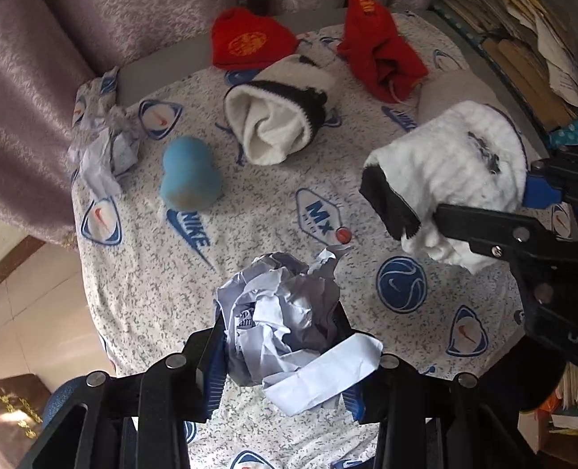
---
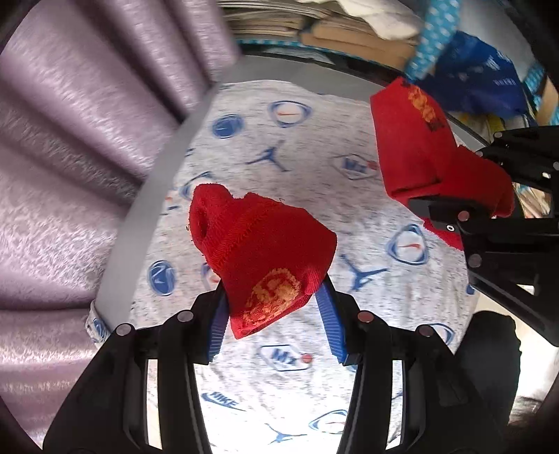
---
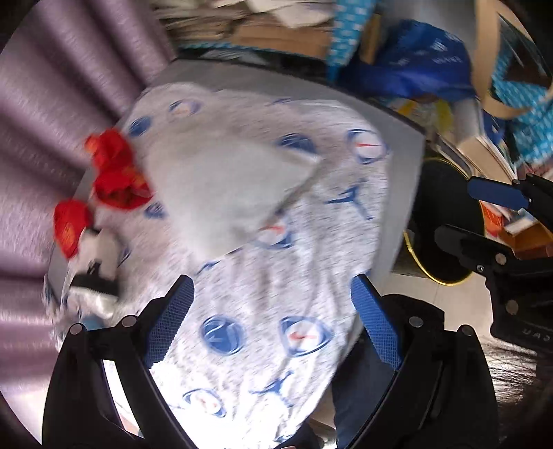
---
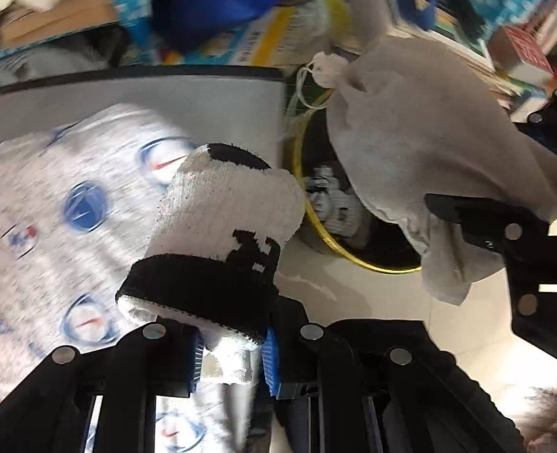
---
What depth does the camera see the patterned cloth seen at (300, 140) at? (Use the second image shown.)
217 millimetres
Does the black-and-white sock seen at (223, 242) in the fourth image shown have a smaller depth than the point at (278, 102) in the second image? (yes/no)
yes
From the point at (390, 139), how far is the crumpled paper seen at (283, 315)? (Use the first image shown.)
186 millimetres
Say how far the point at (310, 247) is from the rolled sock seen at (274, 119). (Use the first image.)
87 millimetres
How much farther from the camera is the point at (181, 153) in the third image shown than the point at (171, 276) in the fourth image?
71 millimetres
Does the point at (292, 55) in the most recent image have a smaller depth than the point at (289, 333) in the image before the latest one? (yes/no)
no
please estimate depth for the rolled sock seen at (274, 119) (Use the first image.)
159 millimetres
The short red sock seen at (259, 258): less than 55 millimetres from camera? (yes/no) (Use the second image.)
no
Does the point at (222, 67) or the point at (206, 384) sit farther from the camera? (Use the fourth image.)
the point at (222, 67)
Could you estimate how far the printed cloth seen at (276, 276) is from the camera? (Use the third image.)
179 millimetres
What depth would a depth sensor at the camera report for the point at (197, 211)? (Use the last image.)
98 millimetres
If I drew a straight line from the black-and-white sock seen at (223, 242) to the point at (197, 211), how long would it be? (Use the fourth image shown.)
16 millimetres
